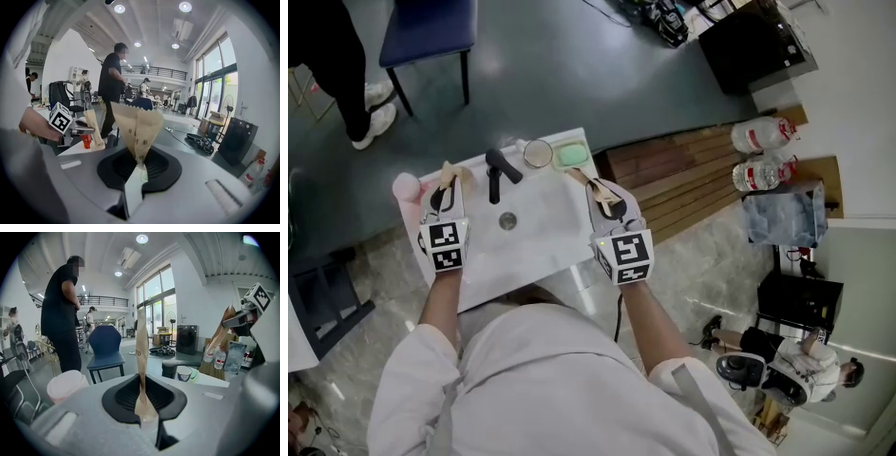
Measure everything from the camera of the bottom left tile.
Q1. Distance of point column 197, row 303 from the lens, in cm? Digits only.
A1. 174.6

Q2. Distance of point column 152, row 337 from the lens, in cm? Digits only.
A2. 322.7

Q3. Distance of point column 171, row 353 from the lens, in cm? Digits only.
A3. 177.0

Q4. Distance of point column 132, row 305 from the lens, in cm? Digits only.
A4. 544.9

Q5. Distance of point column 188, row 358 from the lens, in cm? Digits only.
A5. 154.0

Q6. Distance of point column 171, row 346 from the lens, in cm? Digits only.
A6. 270.4

